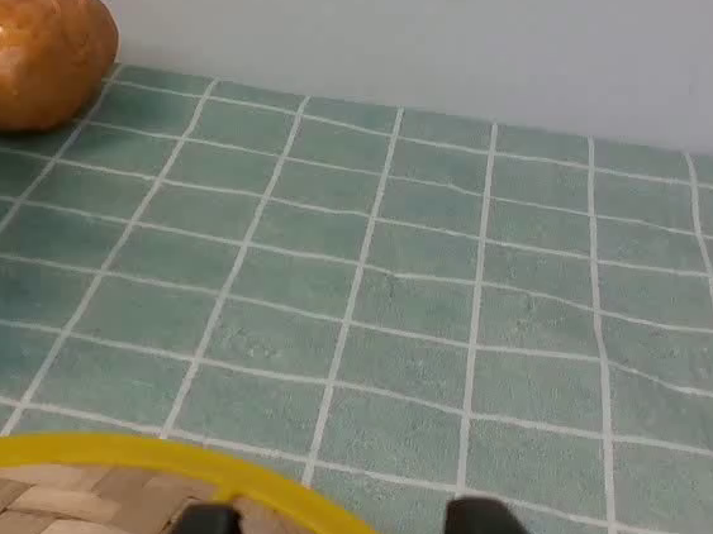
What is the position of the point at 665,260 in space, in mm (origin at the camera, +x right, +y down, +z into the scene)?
(136, -3, 515)

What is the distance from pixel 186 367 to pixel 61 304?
2.36 inches

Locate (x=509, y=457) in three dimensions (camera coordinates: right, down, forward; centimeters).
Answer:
(5.1, 6.4, 38.6)

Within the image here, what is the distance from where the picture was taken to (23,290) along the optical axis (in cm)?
43.4

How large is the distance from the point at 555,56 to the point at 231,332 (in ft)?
0.843

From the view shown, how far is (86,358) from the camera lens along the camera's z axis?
40.3cm

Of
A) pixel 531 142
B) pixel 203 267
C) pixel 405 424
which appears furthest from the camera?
pixel 531 142

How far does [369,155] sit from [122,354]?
0.667 feet

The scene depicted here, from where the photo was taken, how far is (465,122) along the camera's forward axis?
613 millimetres

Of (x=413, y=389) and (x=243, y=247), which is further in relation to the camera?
(x=243, y=247)

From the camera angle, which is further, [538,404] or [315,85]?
[315,85]

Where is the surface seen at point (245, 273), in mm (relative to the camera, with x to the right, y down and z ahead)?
(-45, 3, 462)

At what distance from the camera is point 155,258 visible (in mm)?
463

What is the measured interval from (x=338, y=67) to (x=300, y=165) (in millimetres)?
84

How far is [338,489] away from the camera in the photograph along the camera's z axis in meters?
0.363

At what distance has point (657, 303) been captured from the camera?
0.482m

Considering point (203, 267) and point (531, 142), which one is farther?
point (531, 142)

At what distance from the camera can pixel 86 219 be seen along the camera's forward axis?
484mm

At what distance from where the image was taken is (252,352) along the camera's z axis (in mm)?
418

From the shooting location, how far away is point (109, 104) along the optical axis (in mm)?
581

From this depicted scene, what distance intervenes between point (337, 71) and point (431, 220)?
0.133 metres

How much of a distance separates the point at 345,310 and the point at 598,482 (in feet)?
0.396

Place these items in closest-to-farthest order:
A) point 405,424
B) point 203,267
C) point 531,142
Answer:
point 405,424
point 203,267
point 531,142
